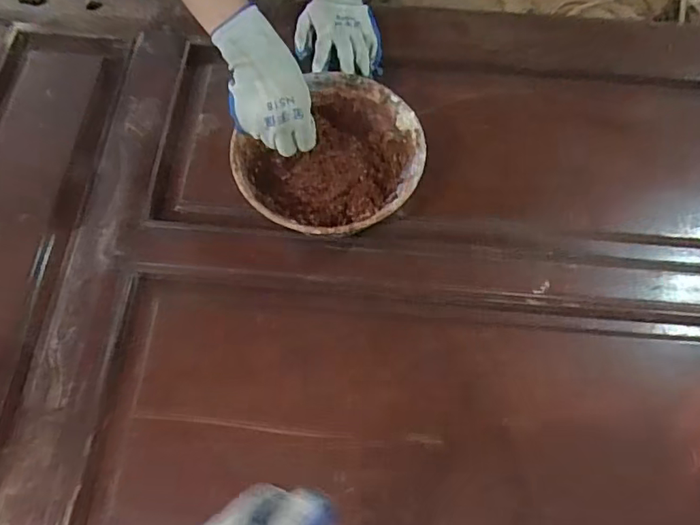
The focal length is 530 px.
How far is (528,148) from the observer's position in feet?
2.251

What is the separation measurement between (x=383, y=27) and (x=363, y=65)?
8.0 centimetres

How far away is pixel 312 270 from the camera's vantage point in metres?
0.635

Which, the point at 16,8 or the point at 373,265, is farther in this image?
the point at 16,8

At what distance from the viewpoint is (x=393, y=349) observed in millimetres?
583

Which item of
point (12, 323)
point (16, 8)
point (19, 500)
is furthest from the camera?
point (16, 8)

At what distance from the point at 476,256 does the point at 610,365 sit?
0.185 metres

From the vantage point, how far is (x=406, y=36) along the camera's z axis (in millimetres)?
743

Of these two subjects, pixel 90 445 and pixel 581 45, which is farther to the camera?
pixel 581 45

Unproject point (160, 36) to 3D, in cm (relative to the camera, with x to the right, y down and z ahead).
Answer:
(-26.6, -31.8, 74.5)

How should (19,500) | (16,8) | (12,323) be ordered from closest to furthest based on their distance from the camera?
(19,500) < (12,323) < (16,8)

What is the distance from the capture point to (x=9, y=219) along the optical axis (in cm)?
63.1

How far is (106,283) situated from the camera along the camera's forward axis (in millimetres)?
602

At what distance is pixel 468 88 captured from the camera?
0.713m

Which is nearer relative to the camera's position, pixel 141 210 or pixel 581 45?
pixel 141 210

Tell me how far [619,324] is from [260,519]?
0.452 metres

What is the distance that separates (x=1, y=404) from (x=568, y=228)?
67.0 centimetres

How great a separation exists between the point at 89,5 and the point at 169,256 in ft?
1.343

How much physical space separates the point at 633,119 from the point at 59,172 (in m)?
0.747

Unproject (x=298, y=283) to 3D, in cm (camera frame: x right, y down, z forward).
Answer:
(-6.1, 2.5, 62.9)

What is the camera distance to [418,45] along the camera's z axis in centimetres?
73.6

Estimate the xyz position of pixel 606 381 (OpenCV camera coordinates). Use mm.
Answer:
(275, 127, 570)

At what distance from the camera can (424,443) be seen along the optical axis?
0.548 m
